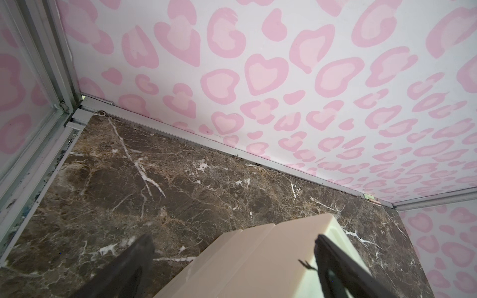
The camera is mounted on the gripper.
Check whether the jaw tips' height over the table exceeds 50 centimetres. No.
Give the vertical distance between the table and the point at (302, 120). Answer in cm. 14.0 centimetres.
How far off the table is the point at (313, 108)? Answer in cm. 17.3 centimetres.
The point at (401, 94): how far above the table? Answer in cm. 27.2 centimetres.
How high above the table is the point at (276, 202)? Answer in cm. 0.0 centimetres.
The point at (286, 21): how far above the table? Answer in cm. 25.2 centimetres.
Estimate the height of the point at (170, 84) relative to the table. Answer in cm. 8.7 centimetres.
